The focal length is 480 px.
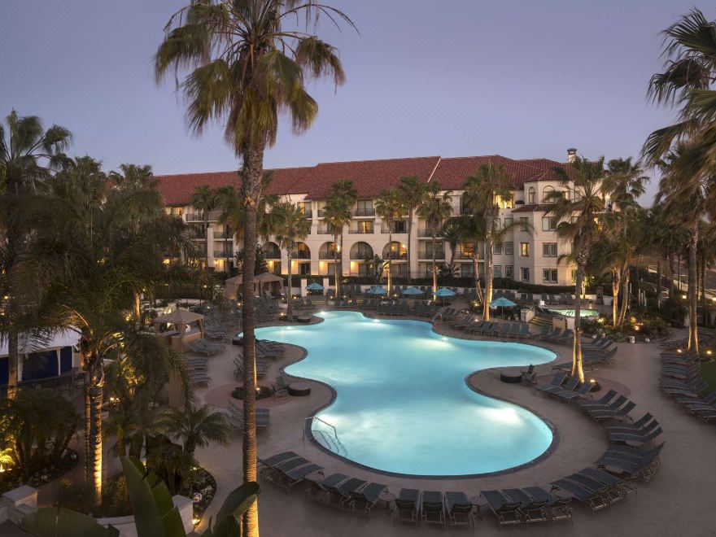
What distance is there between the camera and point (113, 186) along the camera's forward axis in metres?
36.7

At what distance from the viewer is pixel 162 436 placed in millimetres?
10498

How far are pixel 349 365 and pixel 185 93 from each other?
17397 millimetres

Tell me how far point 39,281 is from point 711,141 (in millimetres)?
10498

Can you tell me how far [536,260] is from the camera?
4105 cm

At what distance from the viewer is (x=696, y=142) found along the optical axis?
772 cm

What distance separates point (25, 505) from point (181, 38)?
29.2 ft

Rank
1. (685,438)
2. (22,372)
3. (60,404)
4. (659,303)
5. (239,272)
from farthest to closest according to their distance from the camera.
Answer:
(239,272) > (659,303) > (22,372) > (685,438) > (60,404)

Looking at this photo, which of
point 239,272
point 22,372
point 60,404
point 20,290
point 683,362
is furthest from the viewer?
point 239,272

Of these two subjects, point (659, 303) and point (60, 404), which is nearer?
point (60, 404)

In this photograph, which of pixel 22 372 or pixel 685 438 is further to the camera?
pixel 22 372

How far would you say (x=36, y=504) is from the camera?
9257mm

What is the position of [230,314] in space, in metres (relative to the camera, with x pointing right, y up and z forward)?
(-8.36, -3.01, 31.50)

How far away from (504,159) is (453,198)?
8163 millimetres

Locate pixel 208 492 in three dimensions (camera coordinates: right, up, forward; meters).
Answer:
(-3.21, -4.82, 10.31)

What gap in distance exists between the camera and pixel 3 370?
16.4 meters

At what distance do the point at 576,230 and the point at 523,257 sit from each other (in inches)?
1011

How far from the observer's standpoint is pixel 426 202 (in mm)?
40217

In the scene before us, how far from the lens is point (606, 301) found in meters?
35.1

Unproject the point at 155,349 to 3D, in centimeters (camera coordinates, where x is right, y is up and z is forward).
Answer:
(-381, -152, 902)

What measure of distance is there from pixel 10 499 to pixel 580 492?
1110 cm

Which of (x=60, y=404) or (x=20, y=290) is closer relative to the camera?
(x=20, y=290)

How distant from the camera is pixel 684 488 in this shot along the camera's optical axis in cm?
1058
